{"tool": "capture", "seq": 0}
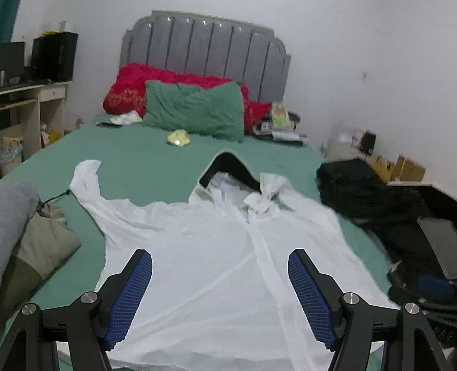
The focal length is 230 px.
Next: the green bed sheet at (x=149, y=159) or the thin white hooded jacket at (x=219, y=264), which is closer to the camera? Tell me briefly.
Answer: That's the thin white hooded jacket.
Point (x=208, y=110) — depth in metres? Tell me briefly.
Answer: Close to 1.246 m.
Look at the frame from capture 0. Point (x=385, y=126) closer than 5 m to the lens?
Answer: yes
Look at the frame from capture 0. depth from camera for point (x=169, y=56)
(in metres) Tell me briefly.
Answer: It's about 1.651 m away.
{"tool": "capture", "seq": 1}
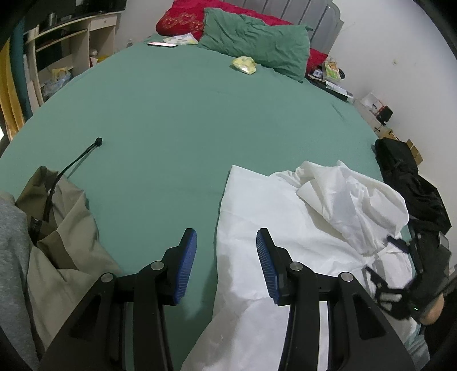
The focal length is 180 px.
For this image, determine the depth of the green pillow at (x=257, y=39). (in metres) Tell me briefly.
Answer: The depth is 0.670 m.
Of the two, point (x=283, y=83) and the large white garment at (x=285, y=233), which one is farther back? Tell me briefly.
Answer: Point (x=283, y=83).
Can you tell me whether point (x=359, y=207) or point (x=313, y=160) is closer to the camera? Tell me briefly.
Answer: It's point (x=359, y=207).
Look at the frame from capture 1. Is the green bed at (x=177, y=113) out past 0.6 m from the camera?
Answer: no
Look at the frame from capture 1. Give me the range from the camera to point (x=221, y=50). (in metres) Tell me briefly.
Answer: The camera is 0.730 m from point (x=221, y=50).
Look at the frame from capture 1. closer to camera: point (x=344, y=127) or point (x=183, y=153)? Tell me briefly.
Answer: Going with point (x=183, y=153).
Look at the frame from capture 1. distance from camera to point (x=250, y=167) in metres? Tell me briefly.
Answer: 0.277 m, roughly.
